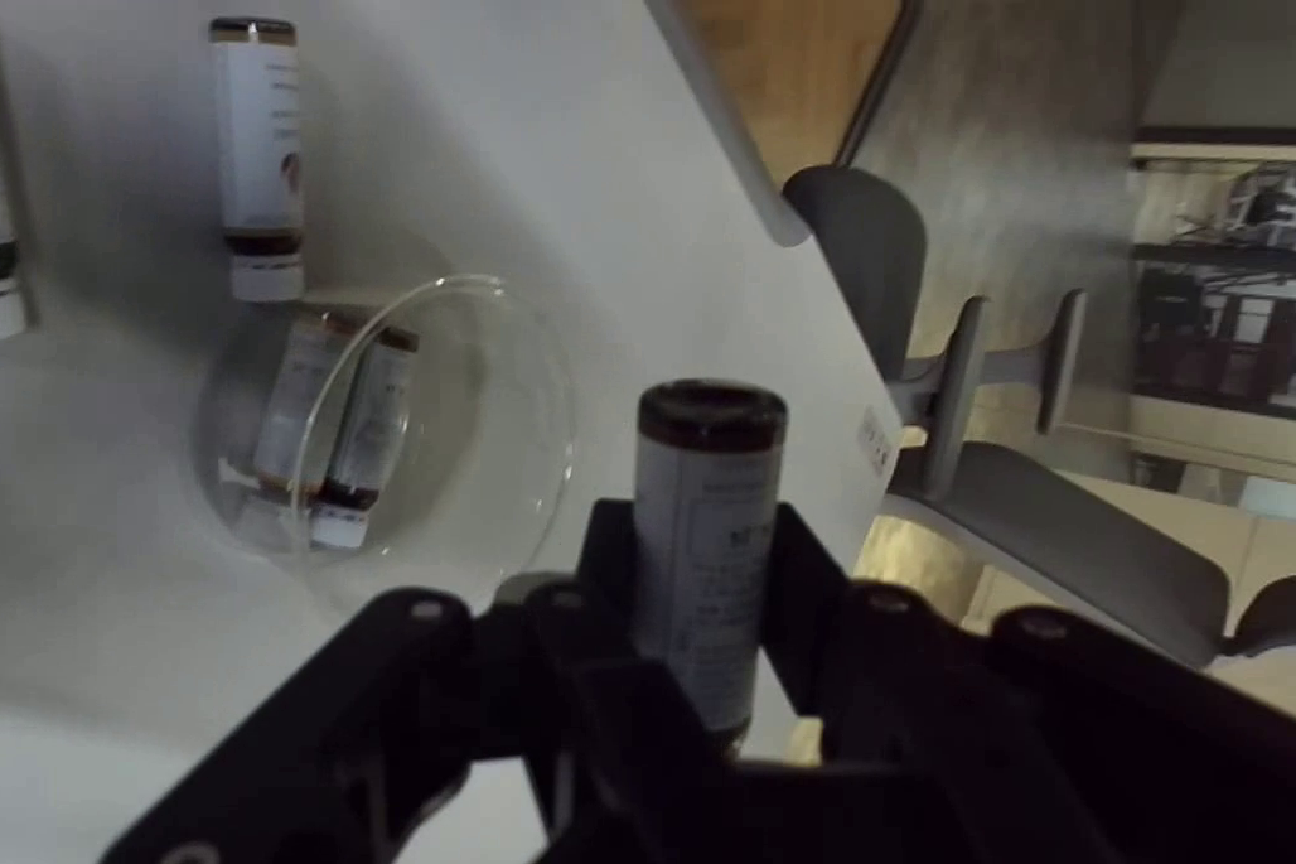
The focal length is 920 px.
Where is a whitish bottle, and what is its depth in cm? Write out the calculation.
Pixel: (710, 542)
Opposite edges: (637, 552), (766, 568)
Span in pixels = √((766 - 637)² + (568 - 552)²) = 130 px
Real span ≈ 2.0 cm
Depth = focal length · real span / span in pixels = 920 · 2.0 / 130 = 14.2 cm
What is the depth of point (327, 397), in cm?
30.0
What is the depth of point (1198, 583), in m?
1.265
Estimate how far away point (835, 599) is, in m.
0.128
